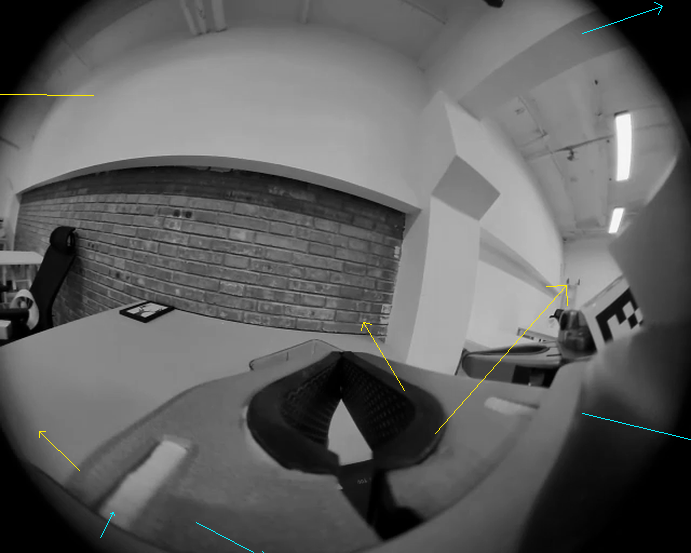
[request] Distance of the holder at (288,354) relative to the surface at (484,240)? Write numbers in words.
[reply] One hundred forty-five centimetres.
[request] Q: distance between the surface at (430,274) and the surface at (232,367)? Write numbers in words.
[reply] Seventy-nine centimetres.
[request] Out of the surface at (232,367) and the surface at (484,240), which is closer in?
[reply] The surface at (232,367).
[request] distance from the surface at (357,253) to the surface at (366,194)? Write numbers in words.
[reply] Twenty-eight centimetres.
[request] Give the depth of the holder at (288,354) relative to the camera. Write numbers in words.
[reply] Thirty-five centimetres.
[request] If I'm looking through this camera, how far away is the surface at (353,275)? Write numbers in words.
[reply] Seventy-eight centimetres.
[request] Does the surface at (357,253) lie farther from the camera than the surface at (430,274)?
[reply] Yes.
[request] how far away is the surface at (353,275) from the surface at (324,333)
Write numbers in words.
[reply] Thirty-one centimetres.
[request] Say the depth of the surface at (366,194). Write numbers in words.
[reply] Sixty-nine centimetres.
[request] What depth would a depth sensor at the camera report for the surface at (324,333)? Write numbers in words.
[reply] Seventy-five centimetres.
